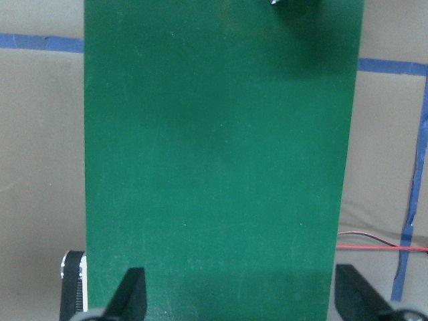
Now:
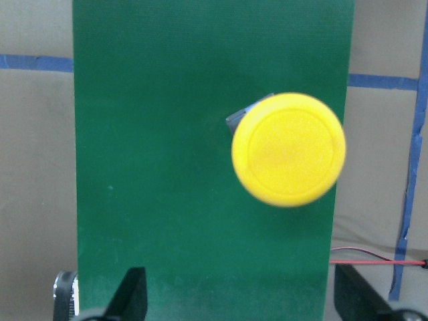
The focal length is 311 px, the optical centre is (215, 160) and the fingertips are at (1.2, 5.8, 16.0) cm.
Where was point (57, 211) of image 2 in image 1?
[64, 192]
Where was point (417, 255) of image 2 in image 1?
[423, 241]
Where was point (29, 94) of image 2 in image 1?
[38, 74]
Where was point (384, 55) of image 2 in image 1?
[394, 39]
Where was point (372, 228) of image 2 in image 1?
[378, 214]
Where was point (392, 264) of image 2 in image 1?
[397, 250]
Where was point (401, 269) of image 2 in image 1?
[406, 255]
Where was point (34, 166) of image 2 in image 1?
[42, 147]
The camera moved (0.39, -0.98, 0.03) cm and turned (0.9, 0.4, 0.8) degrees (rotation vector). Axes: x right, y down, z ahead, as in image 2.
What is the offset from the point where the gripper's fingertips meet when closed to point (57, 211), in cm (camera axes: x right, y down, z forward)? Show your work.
In image 1: (64, 192)
Lens distortion: small
Corrected for the turn = (64, 192) rotated by (-0.9, -0.4, -0.8) degrees = (62, 199)
Shift in y = 199 - 211 = -12 px
Pixels from centre = 199 - 160 = 39 px
Depth = (focal length * move down - pixels from centre * move ahead) / shift = (311 * (-0.98) - 39 * 0.03) / (-12) = (-304.78 - 1.17) / (-12) = -305.95 / (-12) = 25.5 cm
Right of the camera = (x - centre x) * depth / focal length = (57 - 215) * 25.5 / 311 = -13.0 cm
Down from the camera = (y - centre y) * depth / focal length = (211 - 160) * 25.5 / 311 = 4.2 cm
Offset = (right, down, depth) - fingertips = (-13.0, 4.2, 25.5) - (1.2, 5.8, 16.0) = (-14.2, -1.6, 9.5) cm
If I closed now, would that point be between the fingertips? no
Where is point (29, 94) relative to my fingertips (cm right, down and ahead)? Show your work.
In image 1: (38, 74)
Lens distortion: small
Corrected for the turn = (38, 74) rotated by (-0.9, -0.4, -0.8) degrees = (35, 81)
Shift in y = 81 - 94 = -13 px
Pixels from centre = 81 - 160 = -79 px
Depth = (focal length * move down - pixels from centre * move ahead) / shift = (311 * (-0.98) - (-79) * 0.03) / (-13) = (-304.78 - (-2.37)) / (-13) = -302.41 / (-13) = 23.3 cm
Right of the camera = (x - centre x) * depth / focal length = (29 - 215) * 23.3 / 311 = -13.9 cm
Down from the camera = (y - centre y) * depth / focal length = (94 - 160) * 23.3 / 311 = -4.9 cm
Offset = (right, down, depth) - fingertips = (-13.9, -4.9, 23.3) - (1.2, 5.8, 16.0) = (-15.1, -10.7, 7.3) cm
If I closed now, would that point be between the fingertips? no
